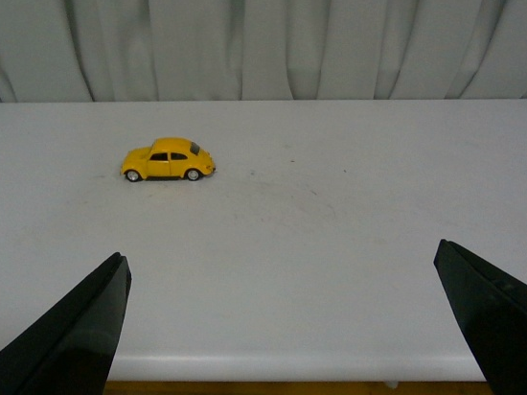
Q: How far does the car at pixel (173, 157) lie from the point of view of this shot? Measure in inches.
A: 18.6in.
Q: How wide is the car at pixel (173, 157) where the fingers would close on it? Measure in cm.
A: 4.8cm.
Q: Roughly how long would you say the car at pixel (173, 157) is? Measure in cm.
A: 10.9cm.
